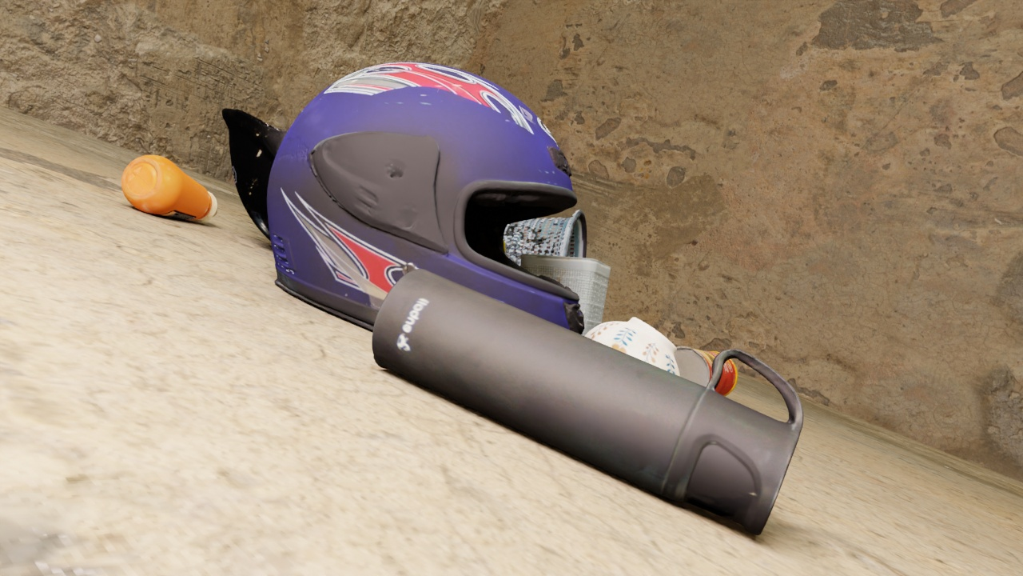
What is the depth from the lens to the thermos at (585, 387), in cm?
43.0
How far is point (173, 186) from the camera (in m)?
0.857
